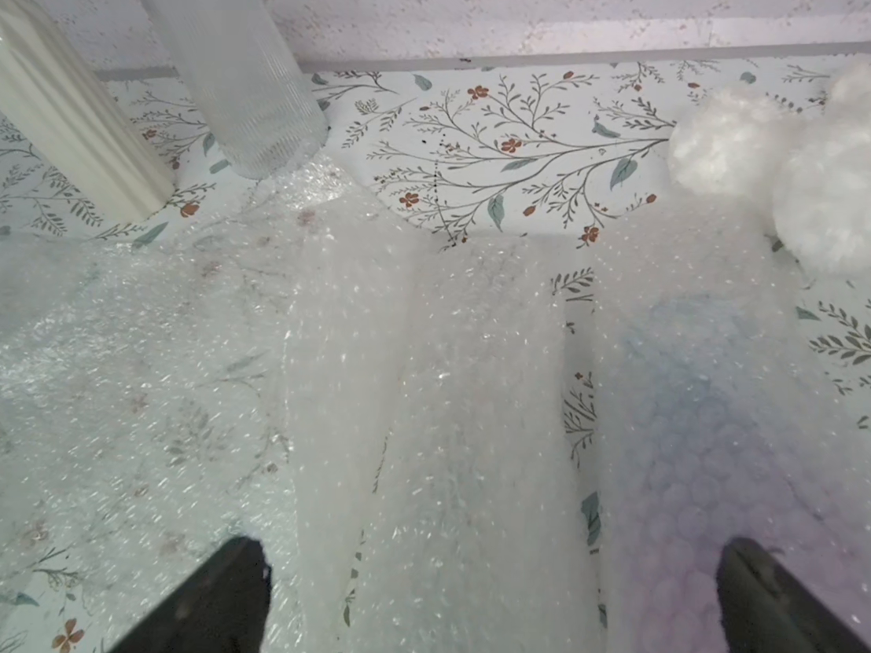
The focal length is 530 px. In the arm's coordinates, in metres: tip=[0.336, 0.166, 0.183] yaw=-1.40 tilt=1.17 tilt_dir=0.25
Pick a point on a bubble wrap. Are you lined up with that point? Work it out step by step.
Bubble wrap: pixel (731, 452)
Spot straight below the gripper: (548, 650)
Error right in the picture ≈ 0.067 m
Error up in the picture ≈ 0.050 m
Picture right, in the arm's axes = (cos(yaw), sin(yaw)) = (cos(-1.40), sin(-1.40)) = (0.170, -0.985)
Picture up, in the arm's axes = (-sin(yaw), cos(yaw)) = (0.985, 0.170)
Move = error right · picture right + error up · picture up = 0.067 · (0.170, -0.985) + 0.050 · (0.985, 0.170) = (0.061, -0.057) m
Target = tip + move = (0.336, 0.166) + (0.061, -0.057) = (0.397, 0.109) m
Length of the move = √(0.061² + (-0.057)²) = 0.083 m
Lined up (within 0.02 m)? 0.083 ≥ 0.02, so no
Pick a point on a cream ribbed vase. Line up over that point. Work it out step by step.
Cream ribbed vase: pixel (3, 39)
Spot straight below the gripper: (548, 650)
Error right in the picture ≈ -0.309 m
Error up in the picture ≈ 0.282 m
Picture right, in the arm's axes = (cos(yaw), sin(yaw)) = (cos(-1.40), sin(-1.40)) = (0.170, -0.985)
Picture up, in the arm's axes = (-sin(yaw), cos(yaw)) = (0.985, 0.170)
Move = error right · picture right + error up · picture up = -0.309 · (0.170, -0.985) + 0.282 · (0.985, 0.170) = (0.225, 0.352) m
Target = tip + move = (0.336, 0.166) + (0.225, 0.352) = (0.561, 0.518) m
Length of the move = √(0.225² + 0.352²) = 0.418 m
Lined up to begin with (within 0.02 m)? 0.418 ≥ 0.02, so no
